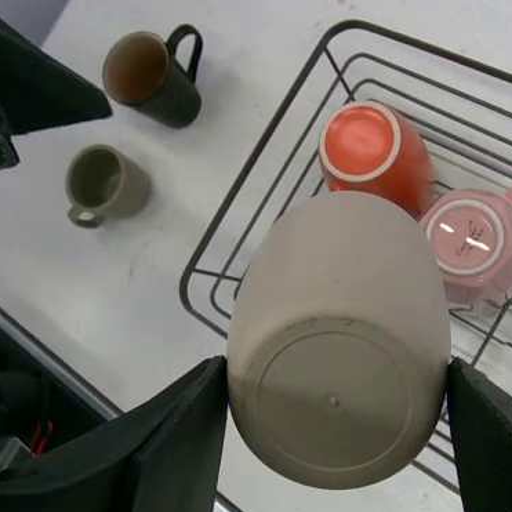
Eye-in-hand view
Question: which one is more distant the dark brown-black cup seen at [142, 75] or the orange cup seen at [373, 152]
Answer in a sentence.
Answer: Of the dark brown-black cup seen at [142, 75] and the orange cup seen at [373, 152], the one sitting further away is the dark brown-black cup.

Question: Need the closer of the pink cup seen at [476, 231] and the handle seen at [182, 31] to the camera. Answer in a sentence.
Answer: In the comparison between the pink cup seen at [476, 231] and the handle seen at [182, 31], the closer to the camera is the pink cup.

Question: Planning a pinch grasp on the dark brown-black cup seen at [142, 75]: how wide is it? Answer in a sentence.
Answer: A gripper closing on the dark brown-black cup seen at [142, 75] needs an opening of about 8.4 centimetres.

